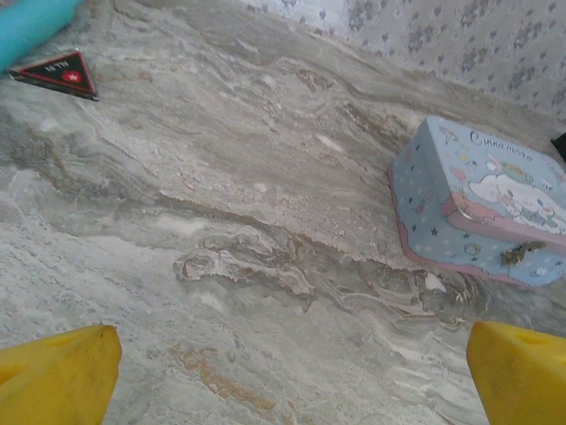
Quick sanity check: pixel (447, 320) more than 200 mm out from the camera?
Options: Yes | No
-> Yes
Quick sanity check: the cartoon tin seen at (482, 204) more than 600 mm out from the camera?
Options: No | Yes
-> No
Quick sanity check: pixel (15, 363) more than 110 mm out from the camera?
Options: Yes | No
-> No
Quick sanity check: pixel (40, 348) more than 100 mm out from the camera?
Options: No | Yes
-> No
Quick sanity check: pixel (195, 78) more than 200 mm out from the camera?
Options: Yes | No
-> Yes
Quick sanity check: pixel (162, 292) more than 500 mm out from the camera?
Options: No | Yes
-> No
